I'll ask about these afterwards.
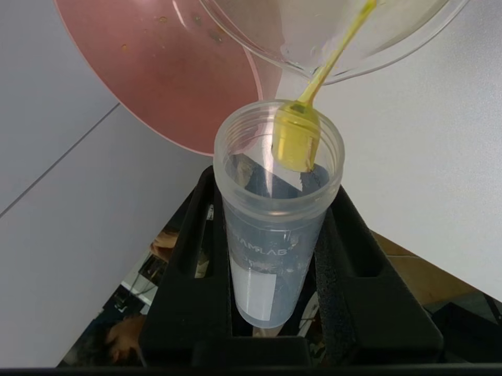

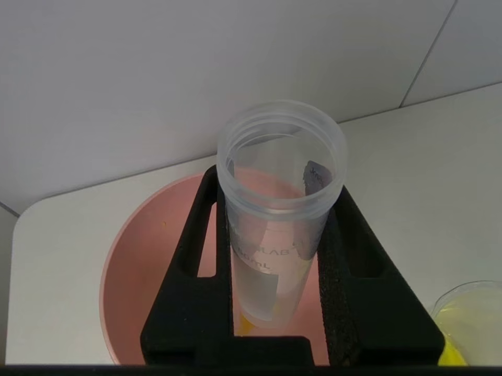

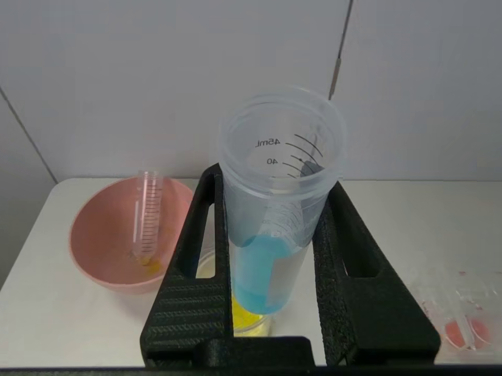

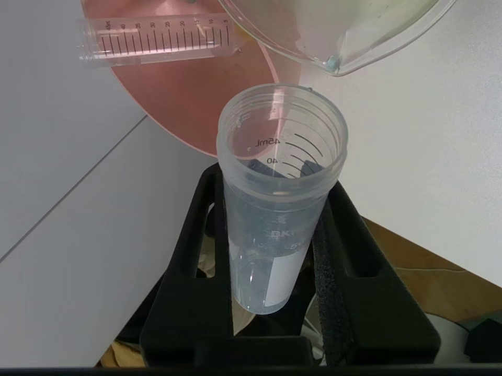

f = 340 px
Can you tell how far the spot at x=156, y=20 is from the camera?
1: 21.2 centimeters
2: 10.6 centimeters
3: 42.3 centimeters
1
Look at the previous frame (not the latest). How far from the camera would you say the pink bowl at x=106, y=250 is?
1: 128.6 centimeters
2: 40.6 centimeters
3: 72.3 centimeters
2
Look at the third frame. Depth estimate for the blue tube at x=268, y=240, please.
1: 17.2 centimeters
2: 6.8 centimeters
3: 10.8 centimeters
3
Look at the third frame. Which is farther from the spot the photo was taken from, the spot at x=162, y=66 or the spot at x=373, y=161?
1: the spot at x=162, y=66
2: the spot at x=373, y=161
2
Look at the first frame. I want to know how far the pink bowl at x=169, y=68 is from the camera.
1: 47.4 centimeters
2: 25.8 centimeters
2
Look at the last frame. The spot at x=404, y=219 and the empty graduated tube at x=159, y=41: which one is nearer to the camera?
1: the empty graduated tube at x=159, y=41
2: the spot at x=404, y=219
1
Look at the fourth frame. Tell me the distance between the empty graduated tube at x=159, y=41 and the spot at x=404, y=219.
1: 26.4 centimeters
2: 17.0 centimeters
1
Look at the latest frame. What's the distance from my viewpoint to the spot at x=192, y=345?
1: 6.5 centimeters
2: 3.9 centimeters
1
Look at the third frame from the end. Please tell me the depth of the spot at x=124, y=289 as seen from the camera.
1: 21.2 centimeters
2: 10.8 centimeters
1
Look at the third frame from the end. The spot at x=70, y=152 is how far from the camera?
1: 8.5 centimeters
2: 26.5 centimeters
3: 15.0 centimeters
2
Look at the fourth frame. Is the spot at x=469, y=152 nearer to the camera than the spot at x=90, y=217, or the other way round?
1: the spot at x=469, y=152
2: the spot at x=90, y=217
1
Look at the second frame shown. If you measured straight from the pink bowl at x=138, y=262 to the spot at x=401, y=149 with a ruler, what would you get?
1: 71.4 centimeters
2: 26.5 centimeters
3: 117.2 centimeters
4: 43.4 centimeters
2
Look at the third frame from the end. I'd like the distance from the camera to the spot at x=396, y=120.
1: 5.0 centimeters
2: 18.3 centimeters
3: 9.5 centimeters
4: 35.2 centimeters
4
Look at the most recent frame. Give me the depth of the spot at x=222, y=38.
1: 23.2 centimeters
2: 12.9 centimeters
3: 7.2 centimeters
1
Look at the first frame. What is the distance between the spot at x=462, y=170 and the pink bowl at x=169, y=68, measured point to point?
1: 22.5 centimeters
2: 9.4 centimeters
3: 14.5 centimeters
1
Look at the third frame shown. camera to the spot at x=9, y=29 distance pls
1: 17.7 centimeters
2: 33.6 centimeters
2
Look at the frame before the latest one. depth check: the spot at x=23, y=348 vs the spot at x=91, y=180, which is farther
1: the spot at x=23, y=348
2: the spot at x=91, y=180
2
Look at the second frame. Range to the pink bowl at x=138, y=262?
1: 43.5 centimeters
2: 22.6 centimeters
2
